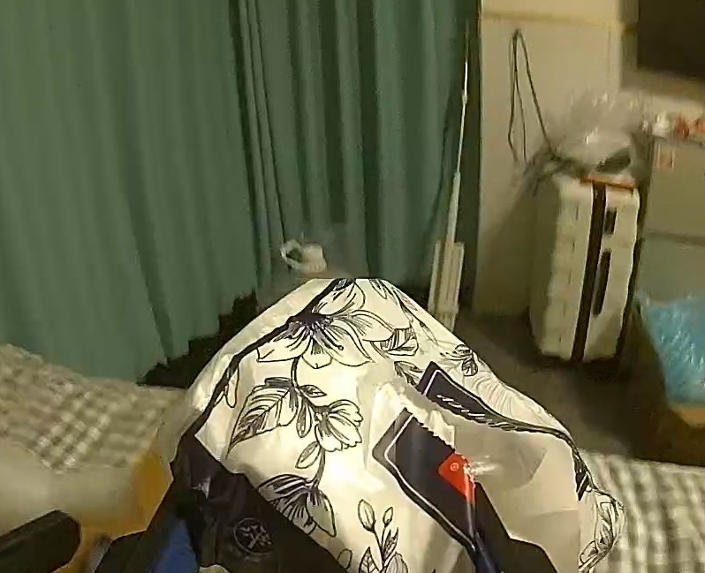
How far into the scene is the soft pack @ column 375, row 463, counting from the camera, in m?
0.1 meters
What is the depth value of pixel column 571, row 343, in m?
1.7 meters
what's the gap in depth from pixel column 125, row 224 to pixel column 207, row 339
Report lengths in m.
0.4 meters
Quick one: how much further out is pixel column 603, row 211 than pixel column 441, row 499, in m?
1.4 meters
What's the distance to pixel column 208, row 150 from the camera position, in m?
1.8 meters
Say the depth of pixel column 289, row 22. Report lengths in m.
1.9 meters
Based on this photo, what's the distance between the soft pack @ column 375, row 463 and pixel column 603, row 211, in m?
1.6 meters
